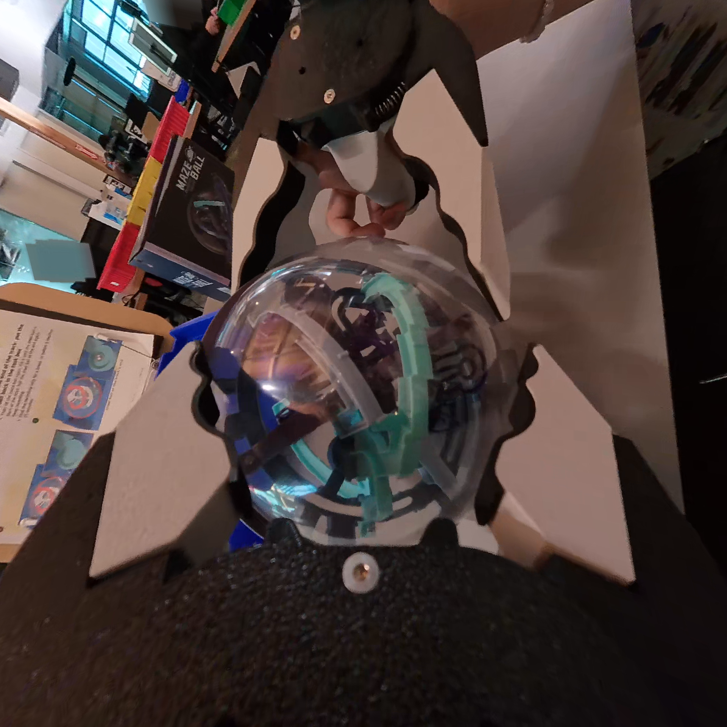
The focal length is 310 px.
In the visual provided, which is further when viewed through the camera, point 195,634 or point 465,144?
point 465,144

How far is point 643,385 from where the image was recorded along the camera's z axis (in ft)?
0.50

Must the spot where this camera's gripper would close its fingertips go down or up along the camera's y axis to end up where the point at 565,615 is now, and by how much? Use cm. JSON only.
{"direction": "down", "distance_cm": 5.2}

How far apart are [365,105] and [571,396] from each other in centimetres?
14.5

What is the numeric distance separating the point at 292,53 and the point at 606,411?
237 mm

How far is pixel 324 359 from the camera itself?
107 millimetres

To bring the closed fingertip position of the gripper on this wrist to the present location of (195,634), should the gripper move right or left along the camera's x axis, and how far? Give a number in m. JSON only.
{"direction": "left", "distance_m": 0.024}

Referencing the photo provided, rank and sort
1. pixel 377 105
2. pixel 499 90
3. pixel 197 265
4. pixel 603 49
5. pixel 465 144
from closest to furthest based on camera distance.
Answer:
pixel 465 144 < pixel 377 105 < pixel 603 49 < pixel 499 90 < pixel 197 265

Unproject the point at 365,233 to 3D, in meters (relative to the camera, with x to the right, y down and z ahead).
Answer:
(0.001, -0.087, 0.204)

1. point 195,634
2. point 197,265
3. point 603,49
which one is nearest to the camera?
point 195,634

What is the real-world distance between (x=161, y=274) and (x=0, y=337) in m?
0.22

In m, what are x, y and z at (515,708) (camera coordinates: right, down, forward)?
(0.019, 0.043, 0.038)

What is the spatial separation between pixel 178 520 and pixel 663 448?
0.633 feet

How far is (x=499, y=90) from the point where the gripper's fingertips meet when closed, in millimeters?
281

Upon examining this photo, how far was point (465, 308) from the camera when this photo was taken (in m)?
0.12

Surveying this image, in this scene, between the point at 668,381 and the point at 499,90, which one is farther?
the point at 499,90

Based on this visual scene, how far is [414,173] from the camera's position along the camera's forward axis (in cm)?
13.9

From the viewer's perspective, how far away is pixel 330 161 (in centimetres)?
18.2

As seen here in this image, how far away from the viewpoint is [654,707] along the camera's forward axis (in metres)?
0.04

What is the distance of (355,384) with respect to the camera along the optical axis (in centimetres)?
10.4

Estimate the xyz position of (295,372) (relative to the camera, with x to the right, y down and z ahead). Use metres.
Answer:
(-0.025, 0.003, 0.110)

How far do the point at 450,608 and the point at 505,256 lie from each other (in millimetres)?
116

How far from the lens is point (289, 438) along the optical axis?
4.33 inches

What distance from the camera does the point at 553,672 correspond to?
0.04 metres

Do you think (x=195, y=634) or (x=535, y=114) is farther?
(x=535, y=114)

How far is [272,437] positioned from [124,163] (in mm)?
2669

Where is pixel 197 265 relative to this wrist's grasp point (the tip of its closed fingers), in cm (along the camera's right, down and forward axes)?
(-24.6, -13.0, 30.0)
